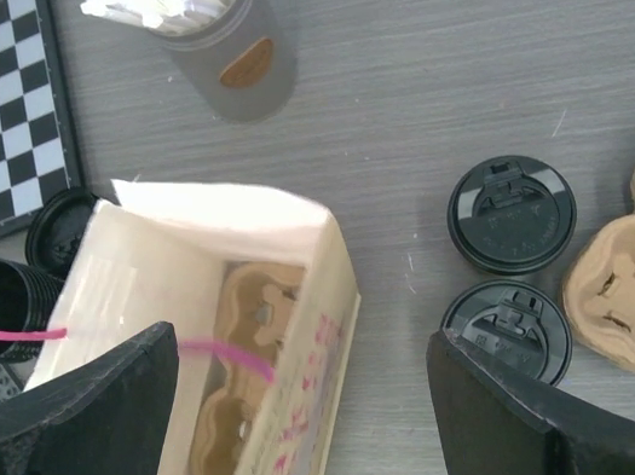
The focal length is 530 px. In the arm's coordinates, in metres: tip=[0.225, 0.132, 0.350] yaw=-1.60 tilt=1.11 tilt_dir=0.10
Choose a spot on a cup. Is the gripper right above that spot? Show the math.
Cup: pixel (3, 294)
Going straight down, the gripper lands at: (402, 375)
Offset right in the image ≈ -0.357 m
Offset up in the image ≈ 0.074 m
Image right, in the arm's axes = (cos(yaw), sin(yaw)) = (cos(-1.60), sin(-1.60)) = (-0.029, -1.000)
Image up, in the arm's axes = (-sin(yaw), cos(yaw)) = (1.000, -0.029)
Move = offset right * image right + offset up * image up = -0.357 * (-0.029, -1.000) + 0.074 * (1.000, -0.029) = (0.084, 0.355) m
Goal = tip + move = (0.225, 0.132) + (0.084, 0.355) = (0.309, 0.487) m
Distance to move = sqrt(0.084^2 + 0.355^2) = 0.365 m
Lined up (within 0.02 m)? 0.365 >= 0.02, so no
